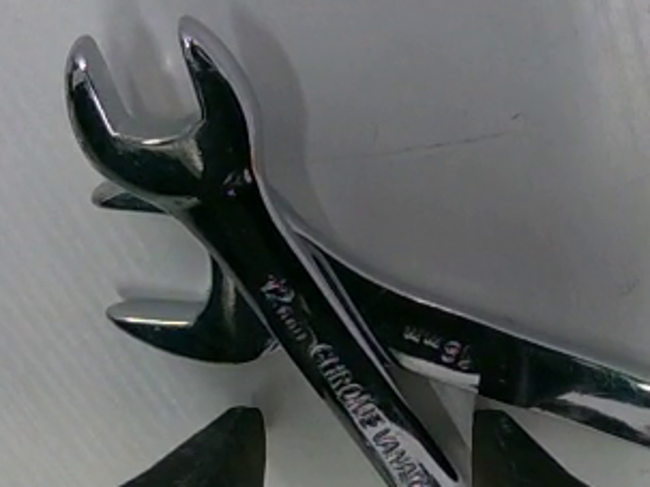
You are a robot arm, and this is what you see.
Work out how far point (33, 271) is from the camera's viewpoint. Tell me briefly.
Roughly 0.141 metres.
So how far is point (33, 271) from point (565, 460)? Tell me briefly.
roughly 0.097 metres
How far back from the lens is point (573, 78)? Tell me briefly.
That's 0.116 metres.
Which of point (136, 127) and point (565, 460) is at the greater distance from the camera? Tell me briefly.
Point (565, 460) is deeper.
